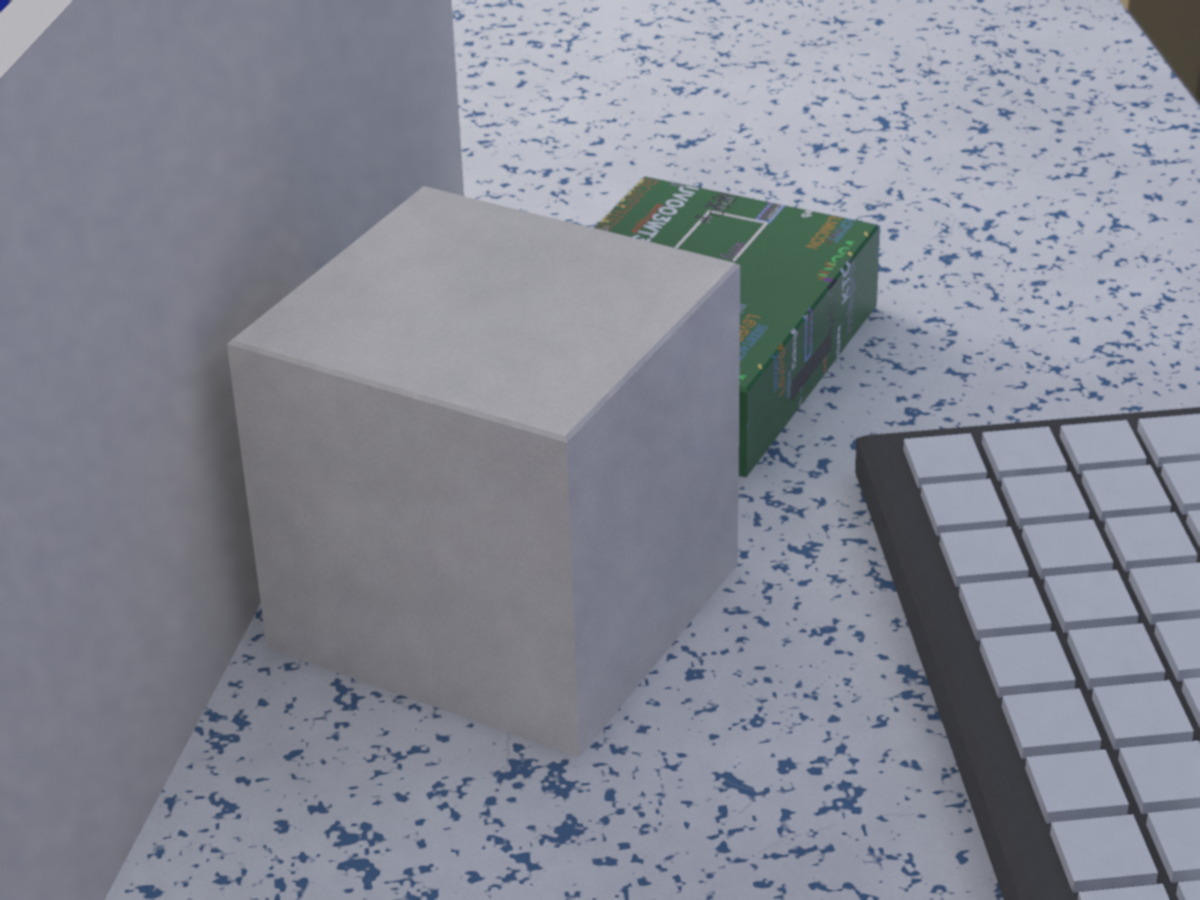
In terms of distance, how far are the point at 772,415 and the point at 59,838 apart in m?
0.220

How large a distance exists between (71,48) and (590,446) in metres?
0.125

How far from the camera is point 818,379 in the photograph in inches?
24.83

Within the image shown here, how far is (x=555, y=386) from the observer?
1.588 feet

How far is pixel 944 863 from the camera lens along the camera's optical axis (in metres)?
0.487

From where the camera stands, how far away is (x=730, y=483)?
0.551 meters

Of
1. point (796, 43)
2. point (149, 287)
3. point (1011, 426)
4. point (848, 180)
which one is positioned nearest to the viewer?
point (149, 287)

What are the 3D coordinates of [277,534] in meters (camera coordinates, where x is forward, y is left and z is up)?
(0.525, 0.069, -0.018)

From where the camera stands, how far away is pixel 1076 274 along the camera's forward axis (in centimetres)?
67.5

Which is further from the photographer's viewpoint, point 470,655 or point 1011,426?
point 1011,426

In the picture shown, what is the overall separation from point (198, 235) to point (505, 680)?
0.112 m

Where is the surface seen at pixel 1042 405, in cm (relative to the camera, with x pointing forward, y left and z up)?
(62.1, -11.2, 1.1)

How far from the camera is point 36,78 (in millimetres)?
416

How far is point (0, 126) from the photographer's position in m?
0.405

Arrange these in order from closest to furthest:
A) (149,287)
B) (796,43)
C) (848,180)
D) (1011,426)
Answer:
(149,287) < (1011,426) < (848,180) < (796,43)

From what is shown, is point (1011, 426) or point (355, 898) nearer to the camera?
point (355, 898)

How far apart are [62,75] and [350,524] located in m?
0.125

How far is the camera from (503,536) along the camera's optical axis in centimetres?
49.1

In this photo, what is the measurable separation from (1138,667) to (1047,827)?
5.1 centimetres

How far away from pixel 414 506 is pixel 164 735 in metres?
0.072

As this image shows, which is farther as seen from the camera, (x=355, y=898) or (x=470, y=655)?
(x=470, y=655)

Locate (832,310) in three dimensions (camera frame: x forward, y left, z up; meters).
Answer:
(0.628, -0.060, 0.036)

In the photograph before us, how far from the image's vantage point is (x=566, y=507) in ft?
1.569
